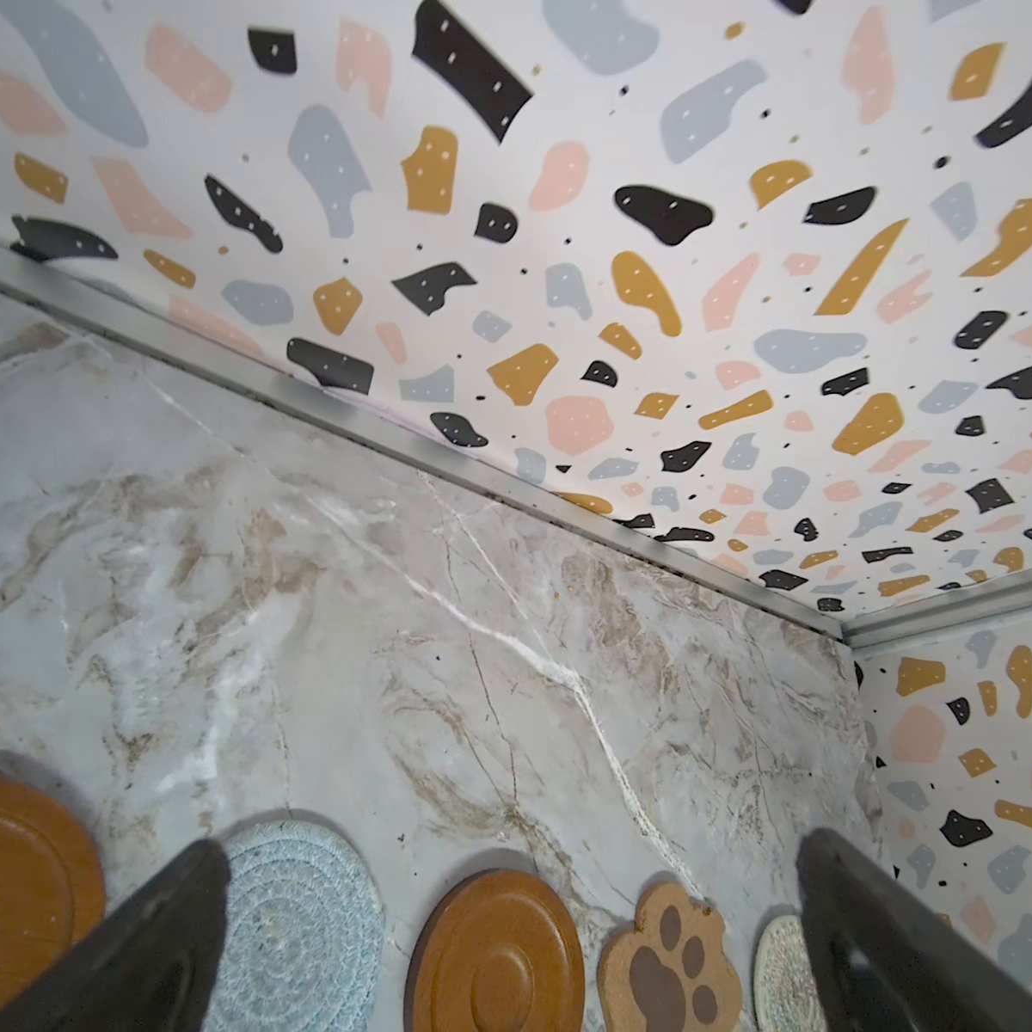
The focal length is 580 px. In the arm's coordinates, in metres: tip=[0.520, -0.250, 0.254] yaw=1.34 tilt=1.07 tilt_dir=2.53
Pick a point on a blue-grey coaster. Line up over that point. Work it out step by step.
Blue-grey coaster: at (304, 908)
Going straight down, the gripper lands at: (217, 879)
Error right in the image ~ 0.040 m
Error up in the image ~ -0.012 m
Image right, in the arm's axes = (cos(yaw), sin(yaw)) = (cos(1.34), sin(1.34)) = (0.229, 0.973)
Image up, in the arm's axes = (-sin(yaw), cos(yaw)) = (-0.973, 0.229)
Move = error right * image right + error up * image up = 0.040 * (0.229, 0.973) + (-0.012) * (-0.973, 0.229) = (0.021, 0.036) m
New position = tip + move = (0.520, -0.250) + (0.021, 0.036) = (0.541, -0.214) m
Distance to move = sqrt(0.021**2 + 0.036**2) = 0.042 m
Lined up to begin with (within 0.02 m)? 0.042 >= 0.02, so no
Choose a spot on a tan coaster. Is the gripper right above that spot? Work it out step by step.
Tan coaster: at (671, 986)
Going straight down, the gripper lands at: (217, 879)
Error right in the image ~ 0.283 m
Error up in the image ~ -0.060 m
Image right, in the arm's axes = (cos(yaw), sin(yaw)) = (cos(1.34), sin(1.34)) = (0.229, 0.973)
Image up, in the arm's axes = (-sin(yaw), cos(yaw)) = (-0.973, 0.229)
Move = error right * image right + error up * image up = 0.283 * (0.229, 0.973) + (-0.060) * (-0.973, 0.229) = (0.123, 0.262) m
New position = tip + move = (0.520, -0.250) + (0.123, 0.262) = (0.643, 0.012) m
Distance to move = sqrt(0.123**2 + 0.262**2) = 0.289 m
Lined up (within 0.02 m)? 0.289 >= 0.02, so no
